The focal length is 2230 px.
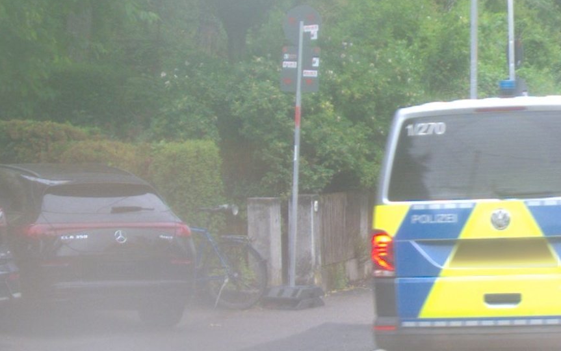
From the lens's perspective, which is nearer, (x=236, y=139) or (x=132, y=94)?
(x=236, y=139)

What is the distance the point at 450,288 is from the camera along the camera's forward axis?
13.9 metres

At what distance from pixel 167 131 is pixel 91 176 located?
5.76m

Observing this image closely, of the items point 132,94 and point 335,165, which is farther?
point 132,94

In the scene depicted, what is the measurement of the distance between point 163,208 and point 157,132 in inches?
322

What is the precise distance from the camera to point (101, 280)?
19146 mm

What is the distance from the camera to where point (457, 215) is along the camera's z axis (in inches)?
547

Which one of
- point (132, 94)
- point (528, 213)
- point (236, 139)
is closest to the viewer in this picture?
point (528, 213)

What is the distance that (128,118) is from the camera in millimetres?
28055

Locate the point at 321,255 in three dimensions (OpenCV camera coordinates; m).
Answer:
(0.46, 0.88, 24.73)

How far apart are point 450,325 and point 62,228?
5.98m

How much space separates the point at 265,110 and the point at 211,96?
942mm

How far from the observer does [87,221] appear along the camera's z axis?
19254 millimetres

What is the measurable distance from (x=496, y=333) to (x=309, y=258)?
29.9ft

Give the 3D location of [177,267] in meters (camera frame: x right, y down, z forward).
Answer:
(-0.89, 0.79, 19.35)

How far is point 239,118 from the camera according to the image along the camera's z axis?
85.0 feet

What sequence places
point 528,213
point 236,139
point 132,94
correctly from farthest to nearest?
1. point 132,94
2. point 236,139
3. point 528,213

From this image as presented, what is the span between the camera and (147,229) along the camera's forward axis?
758 inches

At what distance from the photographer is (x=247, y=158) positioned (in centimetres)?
2638

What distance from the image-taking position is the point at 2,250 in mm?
17705

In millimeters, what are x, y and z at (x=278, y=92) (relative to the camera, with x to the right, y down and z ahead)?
(-22, -918, 24870)

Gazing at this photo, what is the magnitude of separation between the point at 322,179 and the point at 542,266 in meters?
11.3
